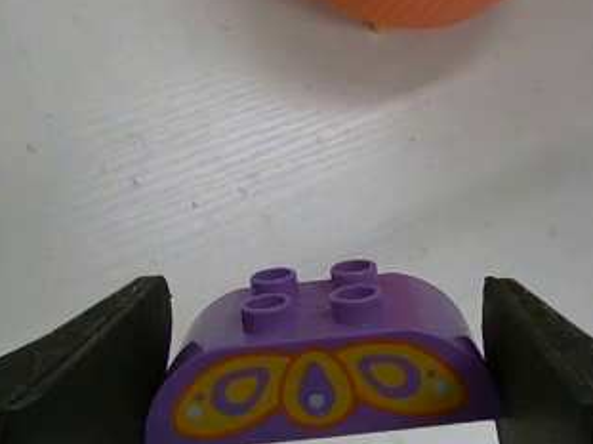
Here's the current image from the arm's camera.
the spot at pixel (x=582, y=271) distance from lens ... 14.0 inches.
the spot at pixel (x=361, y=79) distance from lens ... 13.5 inches.
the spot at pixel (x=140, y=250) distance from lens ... 12.1 inches.
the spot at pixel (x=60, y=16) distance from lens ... 12.4 inches.
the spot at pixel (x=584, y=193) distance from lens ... 14.3 inches.
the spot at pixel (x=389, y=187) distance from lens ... 13.3 inches.
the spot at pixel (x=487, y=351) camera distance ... 5.5 inches.
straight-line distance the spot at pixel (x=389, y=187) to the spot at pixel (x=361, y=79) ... 2.0 inches.
